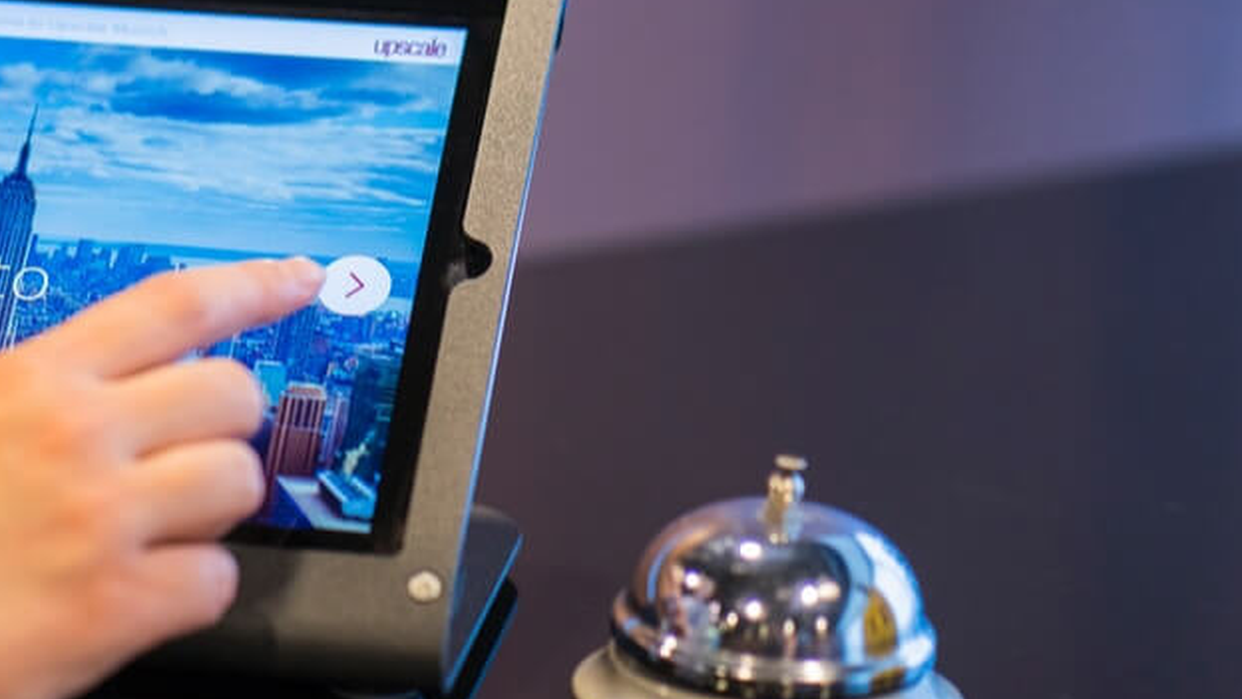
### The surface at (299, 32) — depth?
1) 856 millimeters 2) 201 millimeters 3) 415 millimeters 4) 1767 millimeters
1)

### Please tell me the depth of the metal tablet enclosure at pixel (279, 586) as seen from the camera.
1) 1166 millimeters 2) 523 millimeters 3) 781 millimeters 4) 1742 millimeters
3)

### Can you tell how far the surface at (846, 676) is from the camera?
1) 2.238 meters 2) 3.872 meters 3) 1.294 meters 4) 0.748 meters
4)

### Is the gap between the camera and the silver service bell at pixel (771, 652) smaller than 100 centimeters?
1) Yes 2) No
1)

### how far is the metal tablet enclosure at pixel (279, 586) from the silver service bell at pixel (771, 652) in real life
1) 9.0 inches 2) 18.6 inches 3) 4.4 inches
3)

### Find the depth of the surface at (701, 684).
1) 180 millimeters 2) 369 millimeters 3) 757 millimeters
3)

